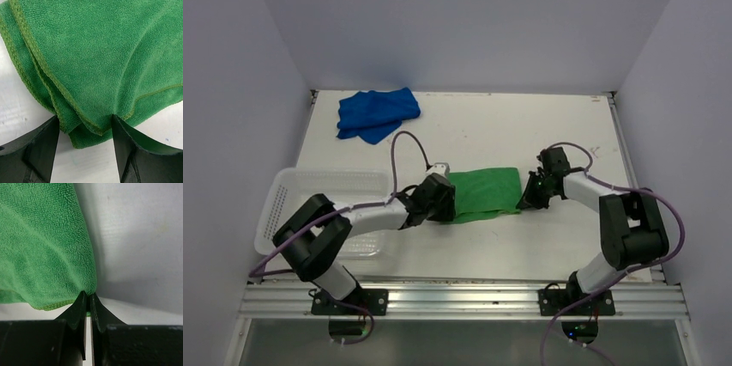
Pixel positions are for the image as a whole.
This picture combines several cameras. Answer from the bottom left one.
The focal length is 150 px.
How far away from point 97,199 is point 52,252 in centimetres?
7.4

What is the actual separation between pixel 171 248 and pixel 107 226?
0.046 m

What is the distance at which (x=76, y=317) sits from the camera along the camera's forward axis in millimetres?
81

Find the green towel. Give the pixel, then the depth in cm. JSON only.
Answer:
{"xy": [22, 251], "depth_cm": 16.9}

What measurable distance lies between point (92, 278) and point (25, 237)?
8.2 centimetres

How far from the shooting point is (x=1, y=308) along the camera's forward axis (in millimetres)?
294

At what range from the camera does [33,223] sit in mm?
138

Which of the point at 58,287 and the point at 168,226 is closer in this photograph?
the point at 168,226

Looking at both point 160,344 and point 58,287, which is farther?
point 58,287

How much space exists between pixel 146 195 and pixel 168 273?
0.186 ft

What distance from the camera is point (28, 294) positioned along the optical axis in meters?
0.198

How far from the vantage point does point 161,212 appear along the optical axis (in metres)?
0.091

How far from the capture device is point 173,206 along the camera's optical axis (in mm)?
87

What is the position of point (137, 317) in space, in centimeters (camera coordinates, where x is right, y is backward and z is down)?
(4.6, -15.0, 4.3)

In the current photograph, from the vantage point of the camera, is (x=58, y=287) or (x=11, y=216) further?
(x=58, y=287)

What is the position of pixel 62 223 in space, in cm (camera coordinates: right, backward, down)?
(-2.5, -12.8, -4.4)

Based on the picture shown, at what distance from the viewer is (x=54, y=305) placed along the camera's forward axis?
7.59 inches

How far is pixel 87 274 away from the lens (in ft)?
0.475
